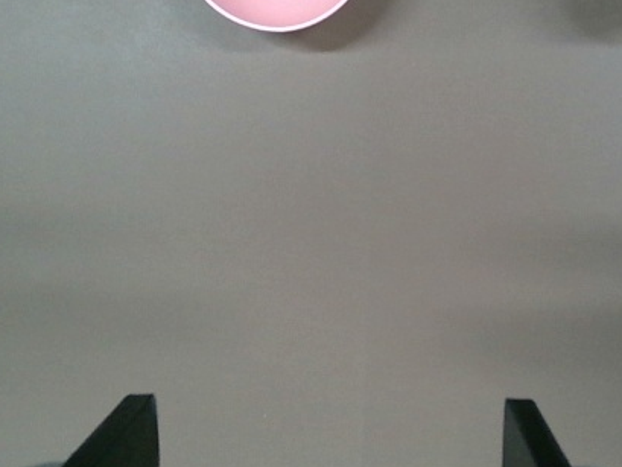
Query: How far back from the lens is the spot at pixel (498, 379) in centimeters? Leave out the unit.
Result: 47
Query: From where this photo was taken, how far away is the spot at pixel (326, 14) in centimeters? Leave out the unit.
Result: 38
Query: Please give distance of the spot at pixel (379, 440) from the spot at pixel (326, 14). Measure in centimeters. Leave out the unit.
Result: 34
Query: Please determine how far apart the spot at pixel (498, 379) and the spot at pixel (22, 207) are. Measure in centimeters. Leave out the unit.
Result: 42
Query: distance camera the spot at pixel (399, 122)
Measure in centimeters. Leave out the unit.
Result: 44
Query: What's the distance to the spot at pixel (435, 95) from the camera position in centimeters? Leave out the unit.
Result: 43
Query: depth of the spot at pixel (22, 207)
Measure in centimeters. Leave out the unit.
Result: 51
